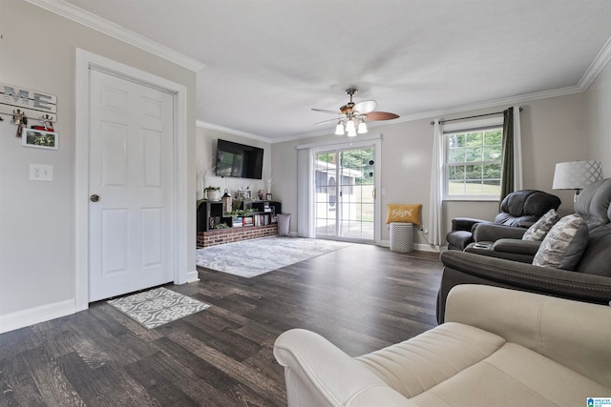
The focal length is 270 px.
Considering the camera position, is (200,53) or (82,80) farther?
(200,53)

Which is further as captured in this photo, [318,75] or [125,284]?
[318,75]

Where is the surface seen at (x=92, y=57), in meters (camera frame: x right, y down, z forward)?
(-1.82, -1.24, 2.29)

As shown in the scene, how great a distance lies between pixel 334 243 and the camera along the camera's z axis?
557 centimetres

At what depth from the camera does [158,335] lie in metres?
1.83

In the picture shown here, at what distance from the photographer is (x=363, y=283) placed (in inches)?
117

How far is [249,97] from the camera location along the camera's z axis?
4.07 metres

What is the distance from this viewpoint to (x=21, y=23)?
1.96 metres

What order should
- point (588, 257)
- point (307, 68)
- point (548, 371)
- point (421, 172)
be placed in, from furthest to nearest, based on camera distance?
point (421, 172) > point (307, 68) > point (588, 257) > point (548, 371)

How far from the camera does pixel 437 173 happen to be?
4562 mm

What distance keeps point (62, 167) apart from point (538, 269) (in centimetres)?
321

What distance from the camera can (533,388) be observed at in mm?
742

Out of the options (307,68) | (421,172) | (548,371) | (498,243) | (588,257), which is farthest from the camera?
(421,172)

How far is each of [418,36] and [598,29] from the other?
5.05 feet

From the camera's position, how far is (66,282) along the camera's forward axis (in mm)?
2170

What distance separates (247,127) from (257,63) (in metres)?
2.83

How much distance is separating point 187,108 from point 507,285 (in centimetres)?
317

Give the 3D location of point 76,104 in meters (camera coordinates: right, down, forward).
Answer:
(-1.88, -0.81, 2.20)

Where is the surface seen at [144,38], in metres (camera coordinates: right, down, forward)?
(-1.53, -1.57, 2.55)

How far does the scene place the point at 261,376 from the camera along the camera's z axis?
142 cm

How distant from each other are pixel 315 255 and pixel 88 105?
11.0ft

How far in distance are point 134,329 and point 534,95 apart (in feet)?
18.0

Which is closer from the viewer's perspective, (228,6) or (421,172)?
(228,6)
